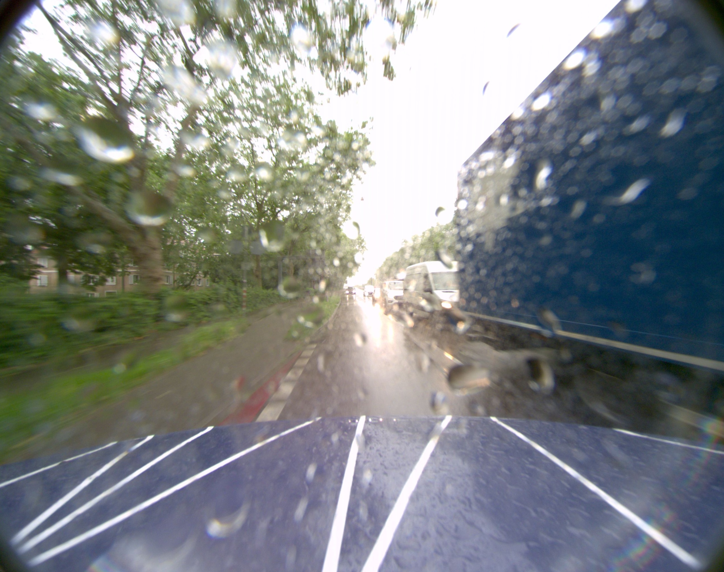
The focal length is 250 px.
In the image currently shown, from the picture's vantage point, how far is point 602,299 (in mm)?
2282

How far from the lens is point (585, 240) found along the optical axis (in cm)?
242

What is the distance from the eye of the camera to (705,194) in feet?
5.27

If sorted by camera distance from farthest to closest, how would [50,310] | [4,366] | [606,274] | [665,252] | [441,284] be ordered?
1. [441,284]
2. [50,310]
3. [4,366]
4. [606,274]
5. [665,252]

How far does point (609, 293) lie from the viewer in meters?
2.22

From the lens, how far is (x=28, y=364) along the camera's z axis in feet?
16.2

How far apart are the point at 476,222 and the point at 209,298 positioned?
11418mm

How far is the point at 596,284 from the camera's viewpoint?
92.1 inches

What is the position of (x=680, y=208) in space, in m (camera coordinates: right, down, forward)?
(2.17, -0.55, 1.74)

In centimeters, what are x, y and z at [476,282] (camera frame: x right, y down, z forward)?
(197, -10, 446)

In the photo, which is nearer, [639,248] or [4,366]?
[639,248]

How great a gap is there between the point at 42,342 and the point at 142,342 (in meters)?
2.24

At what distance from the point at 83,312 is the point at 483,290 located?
886cm

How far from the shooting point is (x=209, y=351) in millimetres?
6433

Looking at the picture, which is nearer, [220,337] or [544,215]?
[544,215]

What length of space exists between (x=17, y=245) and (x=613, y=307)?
24822 mm

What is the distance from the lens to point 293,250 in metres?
33.7

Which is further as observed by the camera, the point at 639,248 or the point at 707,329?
the point at 639,248

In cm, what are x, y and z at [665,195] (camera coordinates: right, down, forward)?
(217, -67, 182)

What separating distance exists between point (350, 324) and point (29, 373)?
870 centimetres

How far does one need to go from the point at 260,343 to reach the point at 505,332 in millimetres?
6572

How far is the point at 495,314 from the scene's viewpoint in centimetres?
390

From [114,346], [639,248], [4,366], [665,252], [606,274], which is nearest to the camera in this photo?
[665,252]
